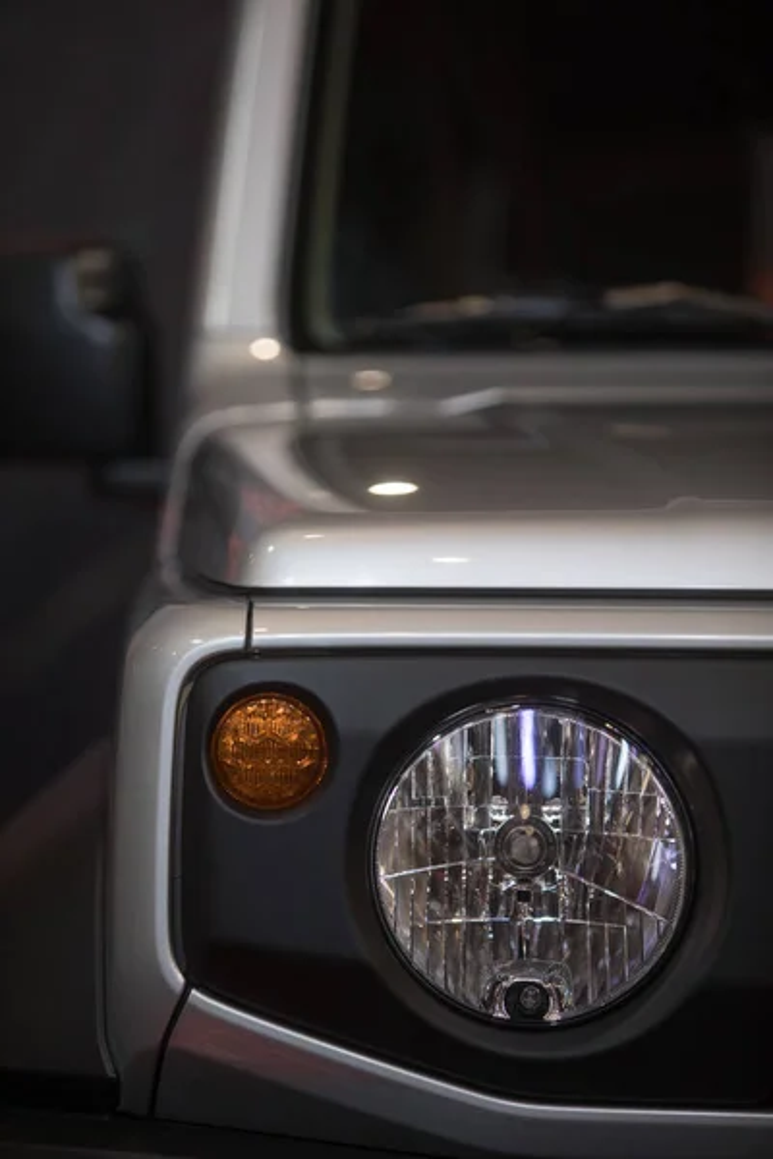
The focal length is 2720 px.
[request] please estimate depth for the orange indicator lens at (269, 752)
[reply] 58.4 inches
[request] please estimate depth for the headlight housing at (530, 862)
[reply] 57.7 inches
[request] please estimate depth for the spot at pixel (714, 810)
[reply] 57.6 inches
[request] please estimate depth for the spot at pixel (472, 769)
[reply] 57.6 inches
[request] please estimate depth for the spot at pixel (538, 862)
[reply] 57.7 inches
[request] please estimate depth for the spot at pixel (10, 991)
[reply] 60.9 inches
